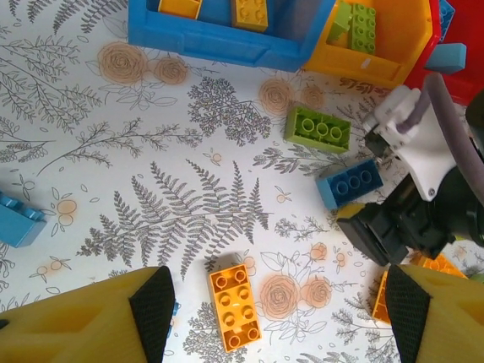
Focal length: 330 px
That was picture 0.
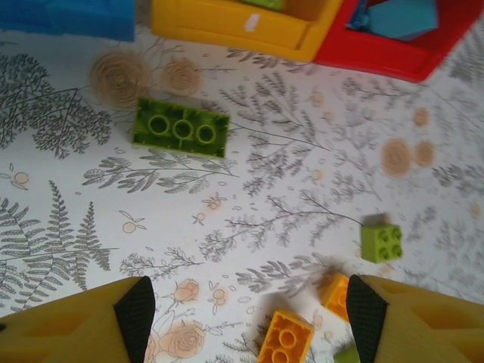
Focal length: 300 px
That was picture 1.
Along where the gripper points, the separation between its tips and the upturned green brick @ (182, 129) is 12.9 centimeters.
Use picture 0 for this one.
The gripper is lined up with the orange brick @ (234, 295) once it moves 3.4 centimeters to the left and 14.5 centimeters down.
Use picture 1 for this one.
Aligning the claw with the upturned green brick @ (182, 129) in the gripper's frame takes 4.5 centimeters to the left and 1.6 centimeters up.
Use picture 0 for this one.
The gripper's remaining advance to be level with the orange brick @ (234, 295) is 12.4 centimeters.
